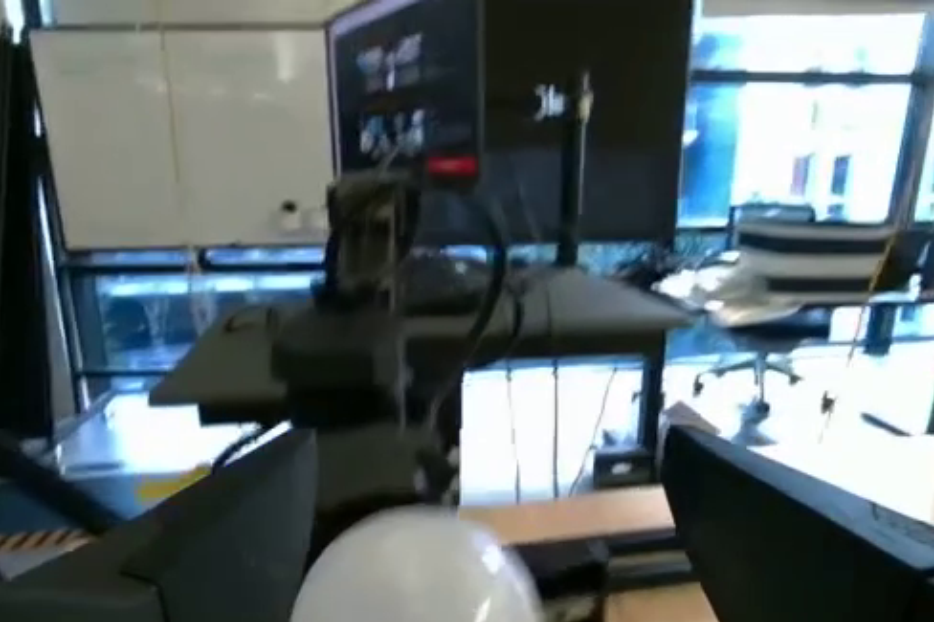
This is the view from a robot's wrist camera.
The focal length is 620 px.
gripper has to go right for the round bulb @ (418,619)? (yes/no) no
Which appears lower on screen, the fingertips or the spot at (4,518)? the spot at (4,518)
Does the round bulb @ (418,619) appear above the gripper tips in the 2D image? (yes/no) no
